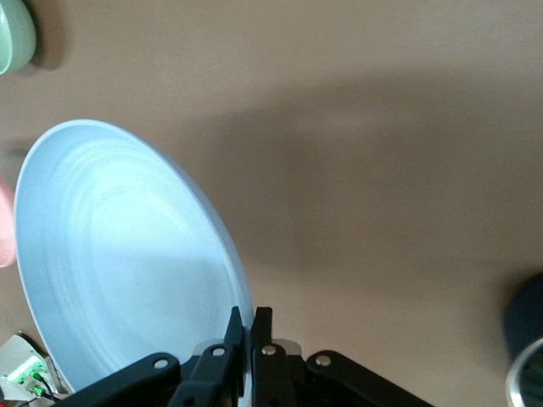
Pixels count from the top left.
the spot at (x=494, y=393) camera distance - 0.39 m
depth of the spot at (x=293, y=124) - 0.38 m
the spot at (x=262, y=48) or the spot at (x=130, y=118) in front - the spot at (x=262, y=48)
the spot at (x=288, y=118) → the spot at (x=293, y=124) length - 0.01 m
depth reading for the spot at (x=473, y=204) - 0.33 m
camera range to the spot at (x=288, y=118) - 0.38 m
